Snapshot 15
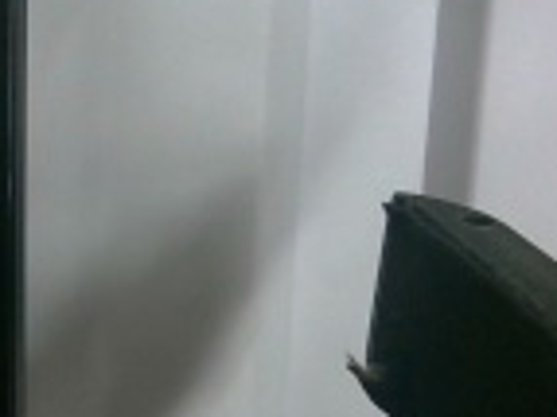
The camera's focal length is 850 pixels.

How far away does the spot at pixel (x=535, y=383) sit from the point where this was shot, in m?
0.079 meters
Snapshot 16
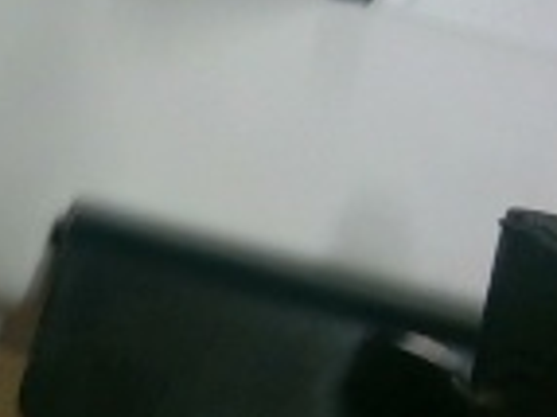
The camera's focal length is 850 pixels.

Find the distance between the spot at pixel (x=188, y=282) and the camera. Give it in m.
0.111 meters
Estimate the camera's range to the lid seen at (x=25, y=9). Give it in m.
0.128 meters
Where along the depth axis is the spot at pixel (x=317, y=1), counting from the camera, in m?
0.139 meters
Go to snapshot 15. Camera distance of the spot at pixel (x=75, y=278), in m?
0.128 meters
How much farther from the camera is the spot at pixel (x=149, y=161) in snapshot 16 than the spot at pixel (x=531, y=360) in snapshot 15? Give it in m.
0.045 meters
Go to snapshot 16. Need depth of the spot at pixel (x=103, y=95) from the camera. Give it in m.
0.126 meters
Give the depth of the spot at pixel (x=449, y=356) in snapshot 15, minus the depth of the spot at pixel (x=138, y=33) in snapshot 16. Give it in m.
-0.040 meters
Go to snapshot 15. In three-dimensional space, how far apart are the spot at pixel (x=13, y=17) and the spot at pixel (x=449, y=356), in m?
0.055 meters
